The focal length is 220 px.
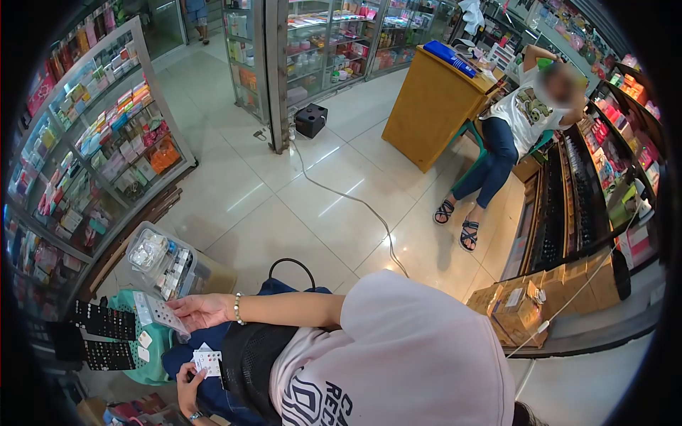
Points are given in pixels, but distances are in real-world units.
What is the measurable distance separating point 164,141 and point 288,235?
1.060 meters

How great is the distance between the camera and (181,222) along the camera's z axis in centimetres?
100.4

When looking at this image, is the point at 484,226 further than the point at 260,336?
Yes

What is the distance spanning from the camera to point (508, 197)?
1440 millimetres

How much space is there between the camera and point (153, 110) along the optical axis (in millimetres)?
847

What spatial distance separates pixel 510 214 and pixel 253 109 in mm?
2160

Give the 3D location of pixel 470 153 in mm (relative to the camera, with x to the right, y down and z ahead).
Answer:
(1144, -557, 1627)

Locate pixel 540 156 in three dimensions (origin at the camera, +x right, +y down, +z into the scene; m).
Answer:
(1.910, -0.572, 1.363)

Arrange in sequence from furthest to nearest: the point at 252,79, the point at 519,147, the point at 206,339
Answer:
1. the point at 252,79
2. the point at 519,147
3. the point at 206,339

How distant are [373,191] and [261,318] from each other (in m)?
1.034

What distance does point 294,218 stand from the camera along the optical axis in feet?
3.668

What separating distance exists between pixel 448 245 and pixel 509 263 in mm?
535

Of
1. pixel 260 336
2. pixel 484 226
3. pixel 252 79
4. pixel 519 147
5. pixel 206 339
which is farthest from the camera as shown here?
pixel 484 226

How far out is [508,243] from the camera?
1270 millimetres

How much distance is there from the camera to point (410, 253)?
112.9cm

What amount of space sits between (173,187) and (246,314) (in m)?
1.214

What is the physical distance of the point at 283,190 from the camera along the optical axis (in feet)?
3.942

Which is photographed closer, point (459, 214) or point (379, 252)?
point (379, 252)

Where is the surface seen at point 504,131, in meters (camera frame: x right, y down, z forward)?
(0.857, -0.444, 0.837)

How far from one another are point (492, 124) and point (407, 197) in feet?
2.313

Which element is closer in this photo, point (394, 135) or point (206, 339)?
point (206, 339)

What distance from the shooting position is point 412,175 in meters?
1.358

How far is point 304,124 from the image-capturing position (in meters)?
1.270
